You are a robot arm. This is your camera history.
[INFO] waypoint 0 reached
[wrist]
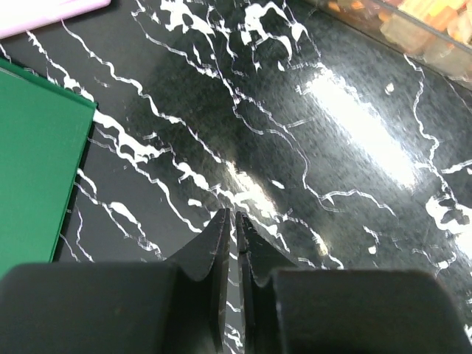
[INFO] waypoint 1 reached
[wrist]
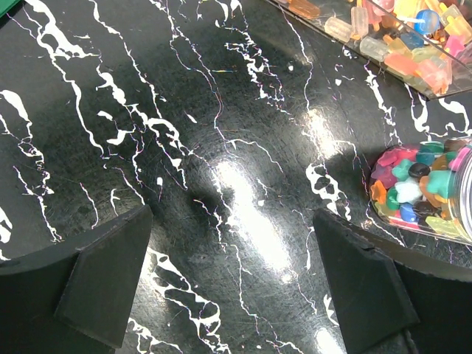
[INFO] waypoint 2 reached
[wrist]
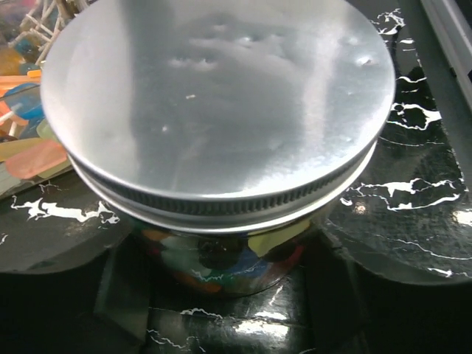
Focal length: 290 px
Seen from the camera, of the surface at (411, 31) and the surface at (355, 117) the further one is the surface at (411, 31).
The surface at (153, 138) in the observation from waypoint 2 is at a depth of 2.2 inches.
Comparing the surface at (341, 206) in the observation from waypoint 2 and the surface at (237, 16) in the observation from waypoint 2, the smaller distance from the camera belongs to the surface at (237, 16) in the observation from waypoint 2.
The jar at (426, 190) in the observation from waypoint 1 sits 8.6 inches from the camera.
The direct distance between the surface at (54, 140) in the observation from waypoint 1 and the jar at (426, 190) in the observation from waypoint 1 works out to 11.5 inches.
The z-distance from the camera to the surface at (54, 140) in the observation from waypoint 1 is 8.8 inches.
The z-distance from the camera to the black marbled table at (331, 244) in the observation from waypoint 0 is 9.3 inches.
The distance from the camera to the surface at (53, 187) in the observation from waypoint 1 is 8.8 inches.
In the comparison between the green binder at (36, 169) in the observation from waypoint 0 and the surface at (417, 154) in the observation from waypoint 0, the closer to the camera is the surface at (417, 154) in the observation from waypoint 0.
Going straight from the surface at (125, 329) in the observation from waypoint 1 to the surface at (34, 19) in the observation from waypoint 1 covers 9.3 inches.
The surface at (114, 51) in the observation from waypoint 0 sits 8.1 inches from the camera.
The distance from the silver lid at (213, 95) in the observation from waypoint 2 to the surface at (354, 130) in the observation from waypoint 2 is 1.2 inches.
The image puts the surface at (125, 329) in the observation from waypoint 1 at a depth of 4.6 inches.
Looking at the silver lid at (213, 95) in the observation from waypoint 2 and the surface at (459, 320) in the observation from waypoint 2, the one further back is the silver lid at (213, 95) in the observation from waypoint 2.
